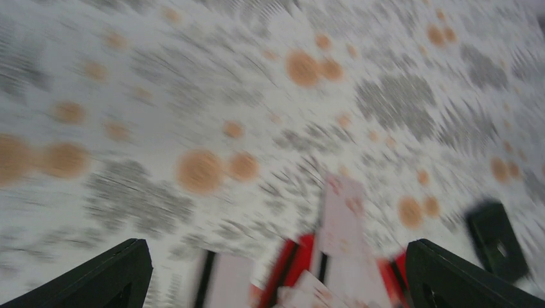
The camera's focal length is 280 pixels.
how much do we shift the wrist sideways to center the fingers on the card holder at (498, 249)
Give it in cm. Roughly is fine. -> Right by 30 centimeters.
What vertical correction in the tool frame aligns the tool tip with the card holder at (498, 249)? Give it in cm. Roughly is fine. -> Down by 20 centimeters.
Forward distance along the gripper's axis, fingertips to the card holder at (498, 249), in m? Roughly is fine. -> 0.21 meters.
